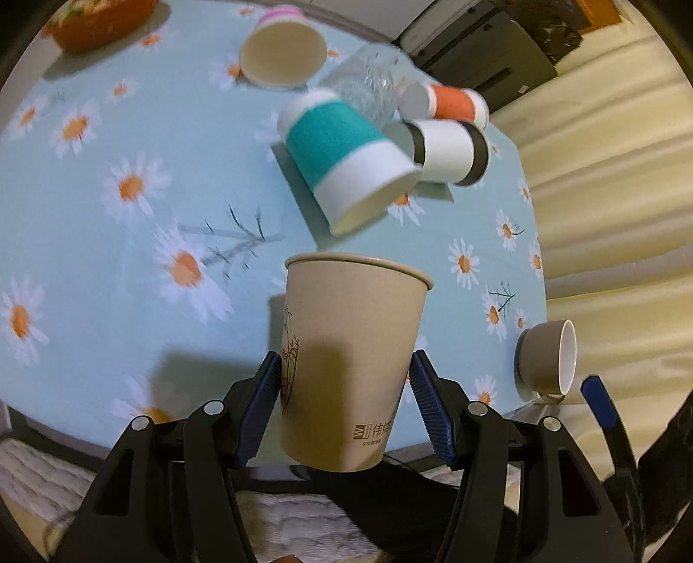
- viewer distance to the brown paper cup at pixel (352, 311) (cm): 9.3
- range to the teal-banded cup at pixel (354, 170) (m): 0.138
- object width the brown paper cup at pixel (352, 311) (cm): 5.1
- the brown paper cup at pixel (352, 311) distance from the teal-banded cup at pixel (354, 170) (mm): 86
